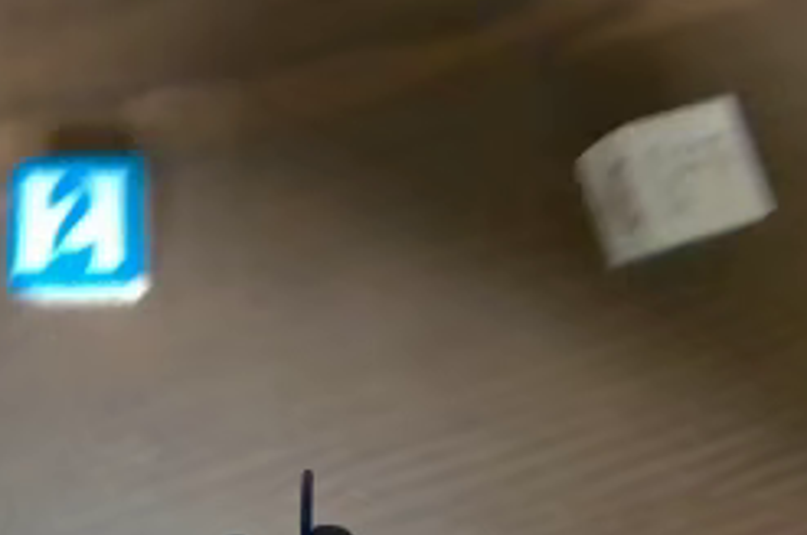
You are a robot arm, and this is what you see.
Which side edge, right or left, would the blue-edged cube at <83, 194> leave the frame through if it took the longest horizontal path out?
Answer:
Right.
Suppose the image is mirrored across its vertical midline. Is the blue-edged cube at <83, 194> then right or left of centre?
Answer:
Right.
